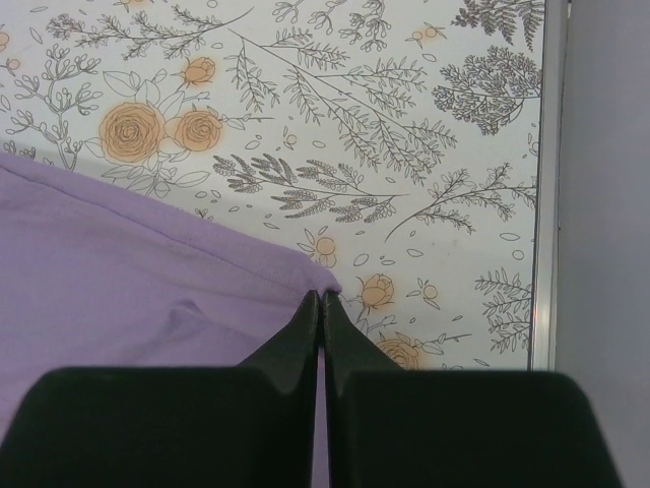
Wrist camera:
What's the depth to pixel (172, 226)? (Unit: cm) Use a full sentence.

The distance from the camera to pixel (172, 226) is 21.2 centimetres.

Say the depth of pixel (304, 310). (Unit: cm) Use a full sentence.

Relative to the camera, pixel (304, 310) sits at a depth of 12.1 centimetres.

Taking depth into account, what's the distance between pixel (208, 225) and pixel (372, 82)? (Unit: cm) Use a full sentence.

The direct distance between pixel (208, 225) and pixel (372, 82) works out to 13.1 centimetres.

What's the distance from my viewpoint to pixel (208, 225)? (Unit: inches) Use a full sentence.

The estimated depth of pixel (208, 225) from the camera is 8.3 inches.

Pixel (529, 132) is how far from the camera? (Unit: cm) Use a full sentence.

Looking through the camera, pixel (529, 132) is about 23.8 centimetres away.

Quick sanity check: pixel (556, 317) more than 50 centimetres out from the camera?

No.

